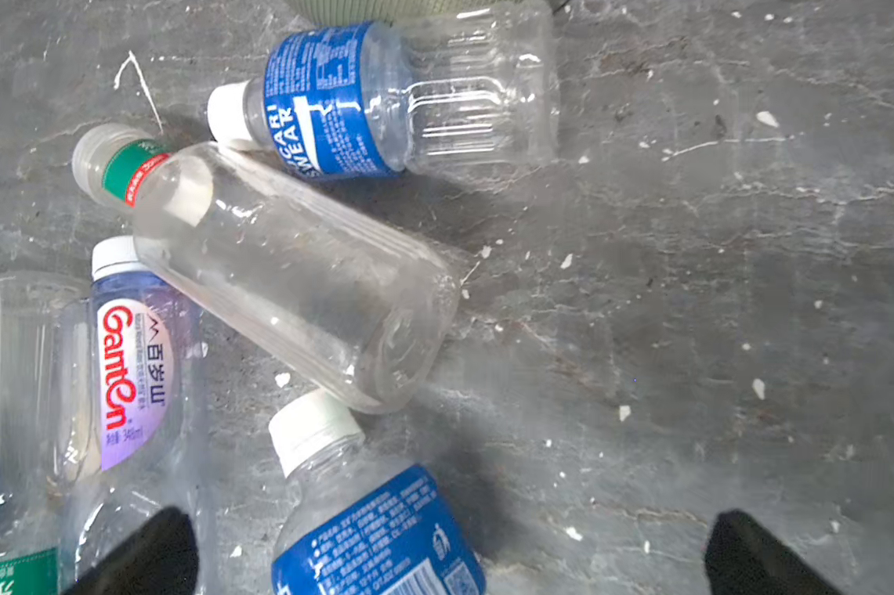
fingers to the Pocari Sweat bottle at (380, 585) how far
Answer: about 0.086 m
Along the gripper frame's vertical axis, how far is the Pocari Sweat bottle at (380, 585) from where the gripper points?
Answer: 0.075 m down
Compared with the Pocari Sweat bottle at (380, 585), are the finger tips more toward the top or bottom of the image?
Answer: top
